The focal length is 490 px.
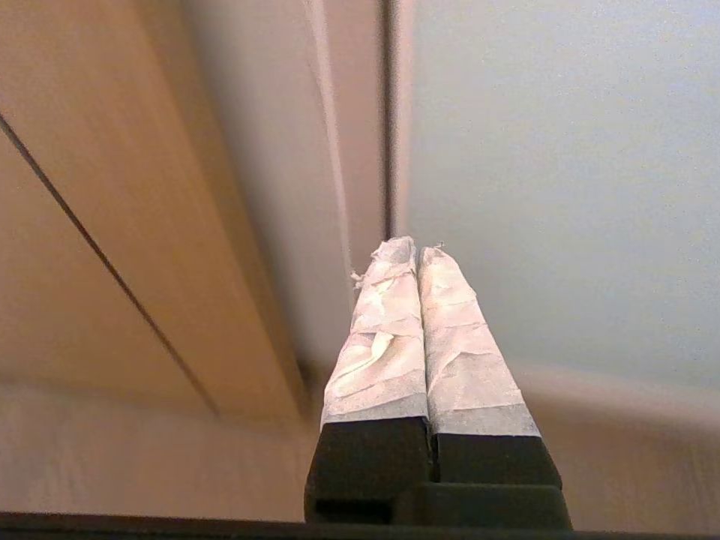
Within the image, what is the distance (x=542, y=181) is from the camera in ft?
1.638

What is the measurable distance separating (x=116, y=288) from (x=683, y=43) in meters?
0.604

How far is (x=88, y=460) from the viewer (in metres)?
0.872

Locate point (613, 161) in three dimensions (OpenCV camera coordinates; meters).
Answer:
(0.243, -0.104, 0.462)

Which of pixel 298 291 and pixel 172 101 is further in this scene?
pixel 298 291

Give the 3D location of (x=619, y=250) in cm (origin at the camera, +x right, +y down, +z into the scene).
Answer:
(29.6, -2.2, 55.1)

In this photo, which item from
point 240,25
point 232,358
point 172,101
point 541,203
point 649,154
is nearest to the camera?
point 172,101

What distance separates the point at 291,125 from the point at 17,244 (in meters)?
0.341

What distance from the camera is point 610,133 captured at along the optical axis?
44.1cm

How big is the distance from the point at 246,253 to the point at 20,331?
0.501 meters

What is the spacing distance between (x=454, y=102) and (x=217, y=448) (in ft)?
2.386

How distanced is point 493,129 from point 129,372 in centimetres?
67.1

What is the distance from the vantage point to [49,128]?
15.56 inches

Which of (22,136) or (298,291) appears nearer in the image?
(22,136)

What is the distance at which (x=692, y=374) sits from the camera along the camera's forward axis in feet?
2.359

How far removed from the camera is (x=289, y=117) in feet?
1.553

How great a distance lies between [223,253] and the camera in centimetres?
46.8

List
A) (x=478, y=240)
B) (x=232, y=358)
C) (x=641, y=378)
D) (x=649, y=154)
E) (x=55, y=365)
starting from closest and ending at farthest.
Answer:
1. (x=649, y=154)
2. (x=478, y=240)
3. (x=232, y=358)
4. (x=641, y=378)
5. (x=55, y=365)

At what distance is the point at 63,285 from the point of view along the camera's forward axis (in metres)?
0.599

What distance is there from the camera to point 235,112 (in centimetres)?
47.7

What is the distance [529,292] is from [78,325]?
0.623m

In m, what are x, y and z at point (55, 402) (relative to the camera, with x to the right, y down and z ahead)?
(-0.593, 0.258, 0.942)

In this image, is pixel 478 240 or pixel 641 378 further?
pixel 641 378
